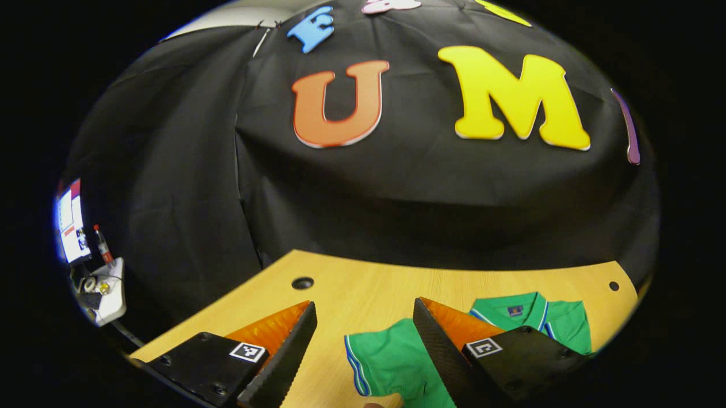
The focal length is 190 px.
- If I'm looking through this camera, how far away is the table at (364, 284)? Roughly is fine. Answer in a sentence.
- The camera is separated from the table at (364, 284) by 36 cm.
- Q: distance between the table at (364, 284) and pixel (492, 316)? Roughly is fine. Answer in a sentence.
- A straight line from the table at (364, 284) to pixel (492, 316) would be 28 cm long.
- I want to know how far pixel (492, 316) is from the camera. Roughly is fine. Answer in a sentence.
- In this image, the depth of pixel (492, 316) is roughly 20 cm.
